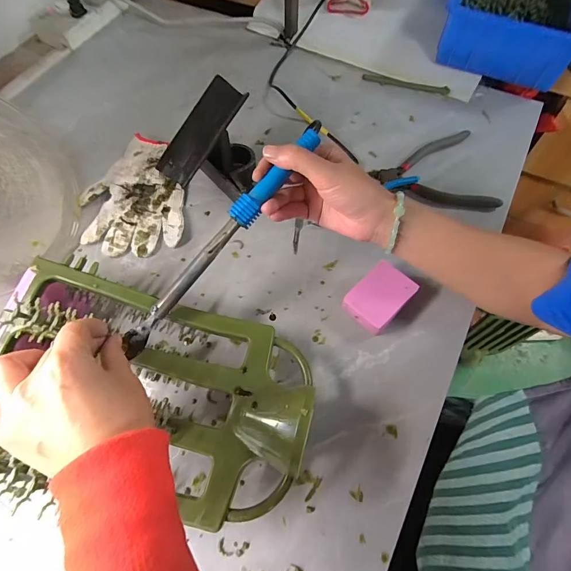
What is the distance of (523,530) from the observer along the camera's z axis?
8.89 inches

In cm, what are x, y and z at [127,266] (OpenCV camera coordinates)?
(-20.2, -2.4, 45.5)

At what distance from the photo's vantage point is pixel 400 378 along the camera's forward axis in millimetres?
371

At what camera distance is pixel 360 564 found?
0.302m

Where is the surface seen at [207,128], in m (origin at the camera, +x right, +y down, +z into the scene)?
(-0.098, -0.199, 0.447)

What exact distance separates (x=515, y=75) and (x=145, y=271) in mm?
632

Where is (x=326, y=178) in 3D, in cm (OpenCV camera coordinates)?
(3.7, -9.5, 31.0)

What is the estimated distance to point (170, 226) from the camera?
467mm

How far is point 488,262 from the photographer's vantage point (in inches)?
13.40

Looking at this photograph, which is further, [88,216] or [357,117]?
[357,117]

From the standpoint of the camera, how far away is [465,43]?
0.530m

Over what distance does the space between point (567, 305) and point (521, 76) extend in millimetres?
433

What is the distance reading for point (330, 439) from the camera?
34.7 cm

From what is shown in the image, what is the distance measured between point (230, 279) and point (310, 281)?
0.327ft

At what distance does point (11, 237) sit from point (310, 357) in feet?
1.306

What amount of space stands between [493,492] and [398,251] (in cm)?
22.5

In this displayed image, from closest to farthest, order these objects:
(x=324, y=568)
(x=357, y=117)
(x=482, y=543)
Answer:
(x=482, y=543), (x=324, y=568), (x=357, y=117)

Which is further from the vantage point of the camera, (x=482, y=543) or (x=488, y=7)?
(x=488, y=7)

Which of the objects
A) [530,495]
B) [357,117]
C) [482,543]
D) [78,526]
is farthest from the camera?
[357,117]

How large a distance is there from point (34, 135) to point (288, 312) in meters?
0.351

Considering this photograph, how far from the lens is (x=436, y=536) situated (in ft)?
0.969

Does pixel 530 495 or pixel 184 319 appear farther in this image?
pixel 184 319
